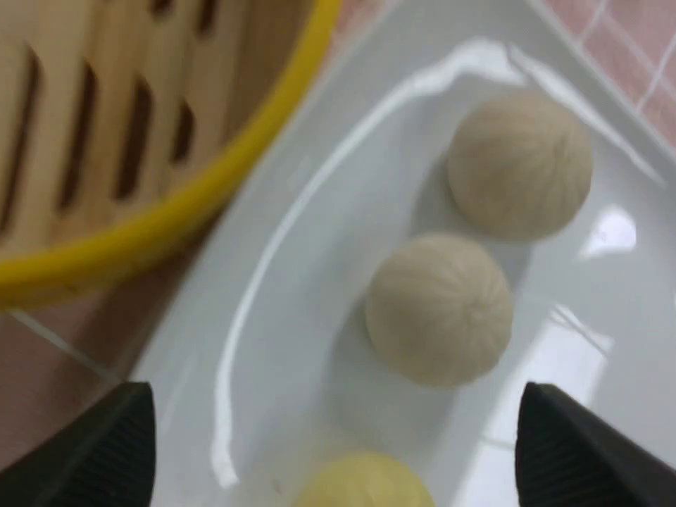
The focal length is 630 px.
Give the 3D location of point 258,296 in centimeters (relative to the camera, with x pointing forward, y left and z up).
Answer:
(21.5, 2.7, -1.5)

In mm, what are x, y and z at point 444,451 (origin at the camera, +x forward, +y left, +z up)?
(246, -41, -76)

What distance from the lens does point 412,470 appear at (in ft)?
0.780

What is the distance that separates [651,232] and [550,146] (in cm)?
9.3

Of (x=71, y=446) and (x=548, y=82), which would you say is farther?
(x=548, y=82)

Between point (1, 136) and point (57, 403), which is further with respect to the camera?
point (57, 403)

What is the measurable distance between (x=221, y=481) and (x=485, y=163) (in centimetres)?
14.3

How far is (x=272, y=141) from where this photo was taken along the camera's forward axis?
0.178 metres

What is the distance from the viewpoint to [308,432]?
22.8 centimetres

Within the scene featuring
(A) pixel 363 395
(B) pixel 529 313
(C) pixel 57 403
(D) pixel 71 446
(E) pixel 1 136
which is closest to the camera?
(D) pixel 71 446

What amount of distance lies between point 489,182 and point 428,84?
49 mm

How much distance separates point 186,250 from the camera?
22.3 cm

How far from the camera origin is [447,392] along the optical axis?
24.8cm

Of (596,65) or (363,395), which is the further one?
(596,65)

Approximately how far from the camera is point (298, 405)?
22.8cm

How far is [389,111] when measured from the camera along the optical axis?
23.7 cm

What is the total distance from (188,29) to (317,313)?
0.105 metres

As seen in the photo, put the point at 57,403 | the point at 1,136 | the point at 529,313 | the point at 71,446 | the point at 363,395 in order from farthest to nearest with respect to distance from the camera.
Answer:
the point at 529,313 → the point at 363,395 → the point at 57,403 → the point at 1,136 → the point at 71,446

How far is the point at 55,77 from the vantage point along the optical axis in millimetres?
185

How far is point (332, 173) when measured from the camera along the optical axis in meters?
0.227

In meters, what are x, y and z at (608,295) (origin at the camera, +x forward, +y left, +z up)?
(0.276, -0.115, -0.018)

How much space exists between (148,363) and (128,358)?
1.4 cm

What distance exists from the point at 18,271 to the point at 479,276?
0.145m
